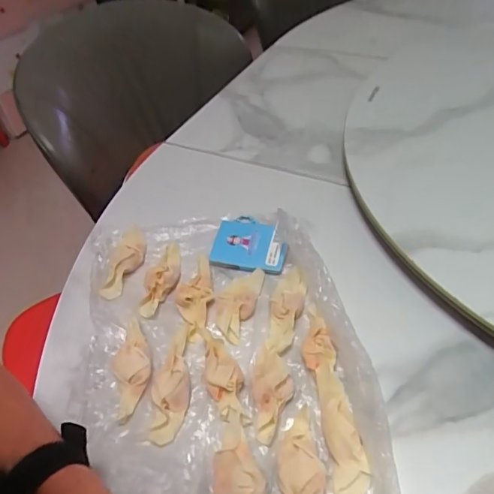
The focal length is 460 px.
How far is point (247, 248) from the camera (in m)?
0.469
